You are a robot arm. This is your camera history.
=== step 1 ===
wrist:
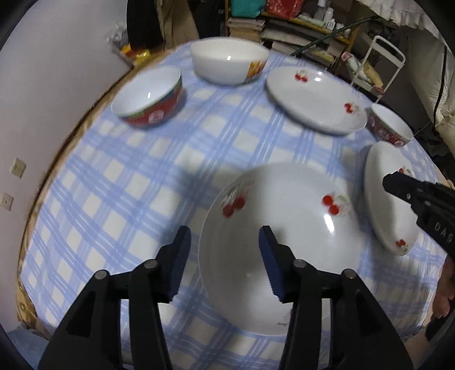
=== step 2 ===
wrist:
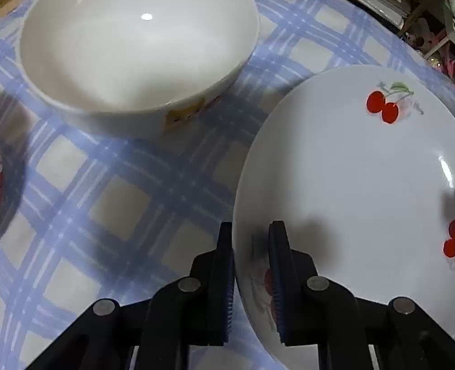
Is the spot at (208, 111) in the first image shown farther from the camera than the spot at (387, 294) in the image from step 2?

Yes

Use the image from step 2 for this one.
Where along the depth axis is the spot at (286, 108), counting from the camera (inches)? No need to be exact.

About 5 inches

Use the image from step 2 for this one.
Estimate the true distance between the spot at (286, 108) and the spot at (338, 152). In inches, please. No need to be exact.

About 2 inches

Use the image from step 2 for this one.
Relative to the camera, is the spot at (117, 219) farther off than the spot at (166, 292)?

Yes

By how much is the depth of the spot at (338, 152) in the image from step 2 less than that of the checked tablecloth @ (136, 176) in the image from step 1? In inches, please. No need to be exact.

2 inches

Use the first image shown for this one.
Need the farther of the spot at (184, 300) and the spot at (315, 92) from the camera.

The spot at (315, 92)

